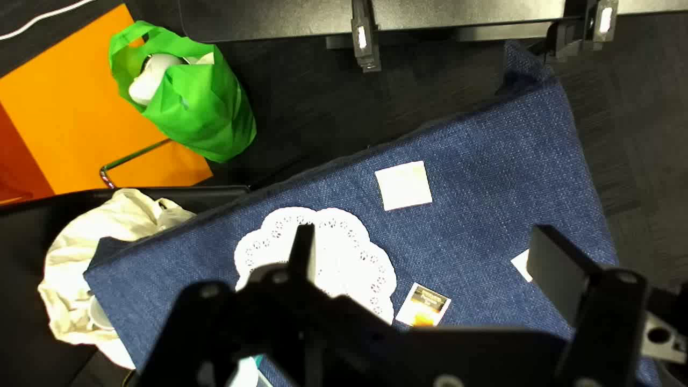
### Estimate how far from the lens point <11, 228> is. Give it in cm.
69.0 centimeters

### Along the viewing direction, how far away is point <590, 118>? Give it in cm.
114.7 centimeters

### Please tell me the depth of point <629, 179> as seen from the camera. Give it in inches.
46.2 inches

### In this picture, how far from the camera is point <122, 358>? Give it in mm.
834 millimeters

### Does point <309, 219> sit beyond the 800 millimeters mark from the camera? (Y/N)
N

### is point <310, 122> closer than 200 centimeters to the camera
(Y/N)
Y

